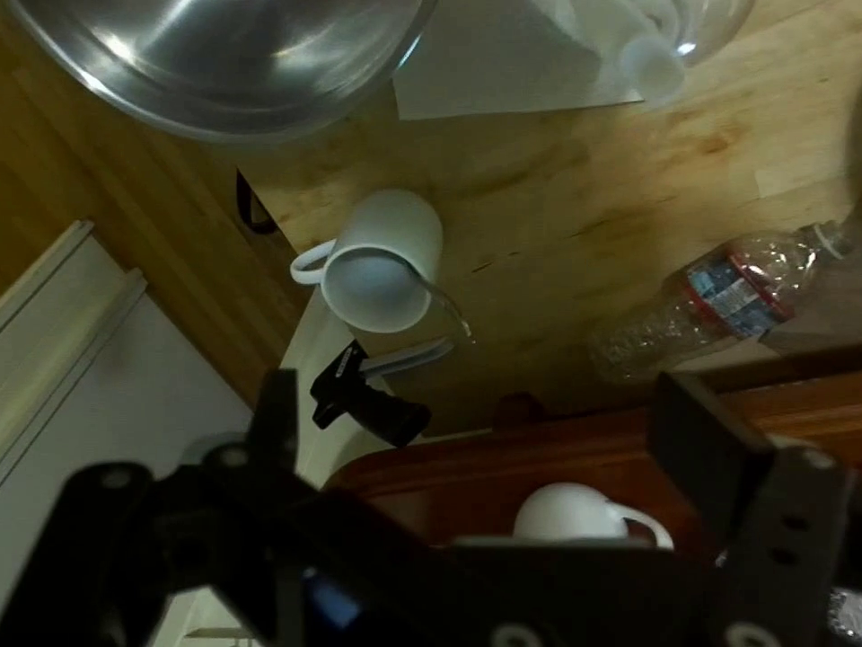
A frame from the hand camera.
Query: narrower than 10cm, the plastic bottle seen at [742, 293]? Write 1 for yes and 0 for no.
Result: 1
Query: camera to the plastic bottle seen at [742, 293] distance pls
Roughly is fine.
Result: 46cm.
